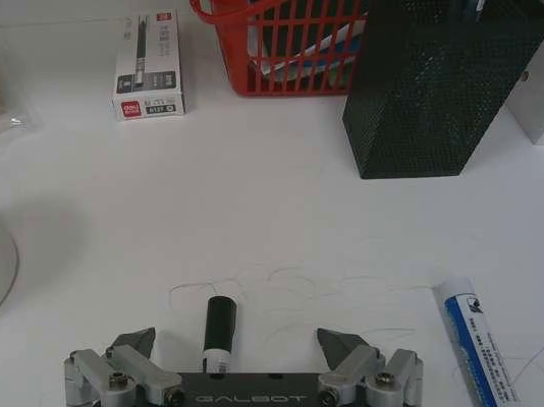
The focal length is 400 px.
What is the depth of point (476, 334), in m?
0.20
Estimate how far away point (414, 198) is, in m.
0.28
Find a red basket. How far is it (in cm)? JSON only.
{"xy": [289, 55], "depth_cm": 30.6}
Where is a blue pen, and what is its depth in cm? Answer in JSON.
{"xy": [492, 360], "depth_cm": 19.5}
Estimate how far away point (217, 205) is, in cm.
28.1
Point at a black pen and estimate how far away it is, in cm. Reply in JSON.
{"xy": [219, 331], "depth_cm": 21.2}
